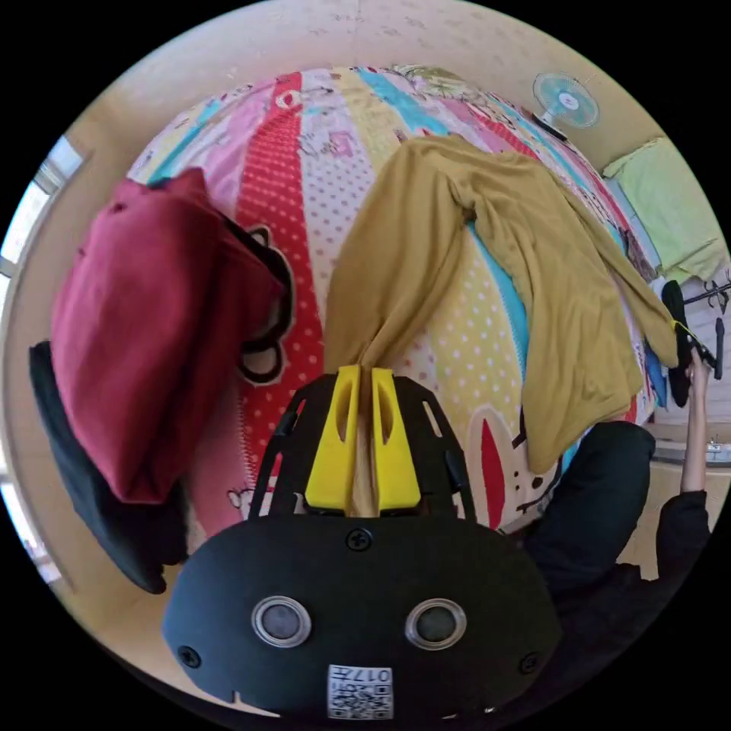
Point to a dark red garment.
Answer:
[153, 320]

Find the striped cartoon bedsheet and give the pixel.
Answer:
(290, 131)

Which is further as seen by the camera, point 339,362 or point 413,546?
point 339,362

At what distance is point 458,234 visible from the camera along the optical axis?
8.94 inches

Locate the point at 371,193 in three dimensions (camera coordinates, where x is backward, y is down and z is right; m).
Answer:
(-0.214, -0.226, 0.003)

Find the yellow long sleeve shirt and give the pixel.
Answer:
[547, 258]

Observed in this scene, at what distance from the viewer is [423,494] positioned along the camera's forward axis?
0.209ft

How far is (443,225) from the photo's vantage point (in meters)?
0.22

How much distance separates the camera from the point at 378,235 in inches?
8.41

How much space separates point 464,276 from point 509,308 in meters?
0.07

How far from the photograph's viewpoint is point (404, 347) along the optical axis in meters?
0.21

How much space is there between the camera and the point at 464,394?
0.698ft

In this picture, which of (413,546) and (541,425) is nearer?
(413,546)

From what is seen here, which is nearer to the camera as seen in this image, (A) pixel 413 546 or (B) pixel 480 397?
(A) pixel 413 546

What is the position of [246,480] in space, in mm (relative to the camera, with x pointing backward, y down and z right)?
(-196, 116, -135)

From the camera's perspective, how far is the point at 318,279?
8.37 inches

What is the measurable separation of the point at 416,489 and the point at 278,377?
0.18 metres

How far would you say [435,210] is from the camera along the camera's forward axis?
0.715ft

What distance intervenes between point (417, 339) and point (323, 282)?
11.6 centimetres

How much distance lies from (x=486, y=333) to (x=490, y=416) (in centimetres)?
9.3
